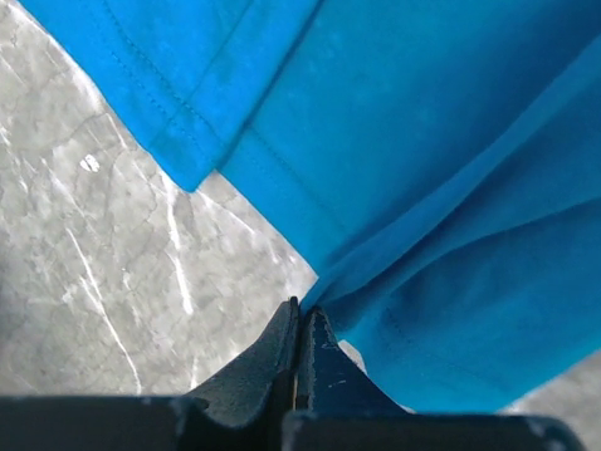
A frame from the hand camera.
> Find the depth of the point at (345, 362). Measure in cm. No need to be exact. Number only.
10
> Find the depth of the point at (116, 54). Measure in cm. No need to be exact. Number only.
15
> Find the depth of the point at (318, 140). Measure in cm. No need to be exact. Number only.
14
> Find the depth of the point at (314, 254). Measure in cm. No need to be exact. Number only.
16
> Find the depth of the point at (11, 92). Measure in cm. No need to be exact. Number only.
18
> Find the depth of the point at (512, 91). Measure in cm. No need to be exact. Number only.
12
